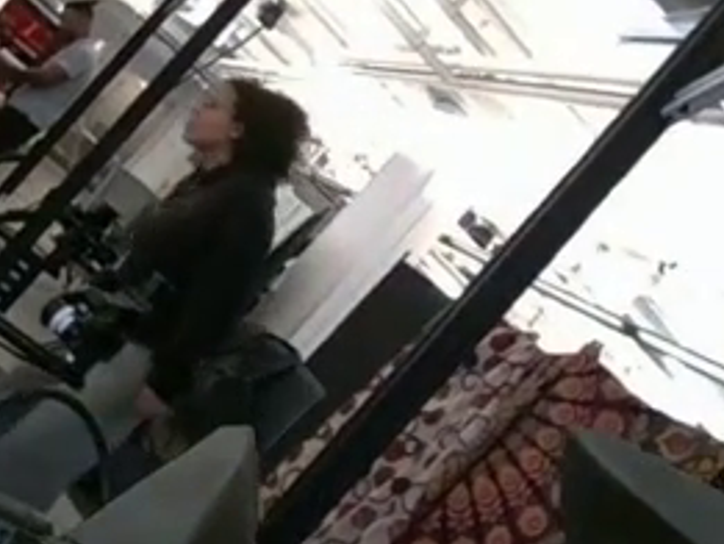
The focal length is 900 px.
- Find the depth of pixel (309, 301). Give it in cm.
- Looks like 526.4cm.
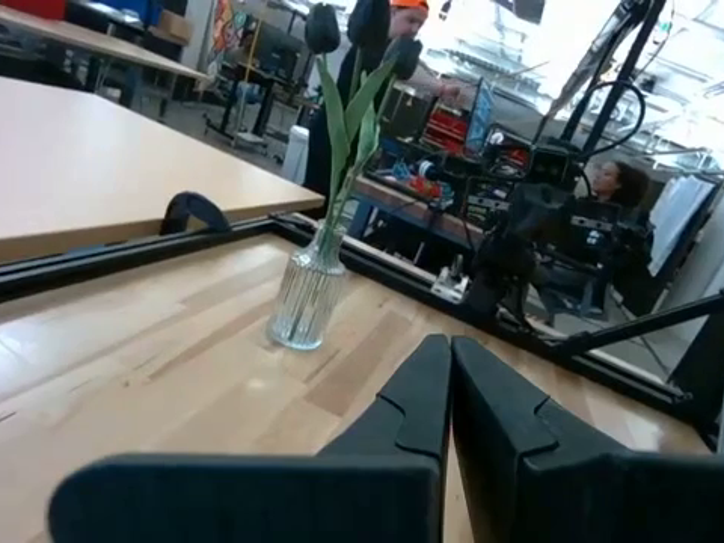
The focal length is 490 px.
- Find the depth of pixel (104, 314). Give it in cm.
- Looks like 43.9cm.
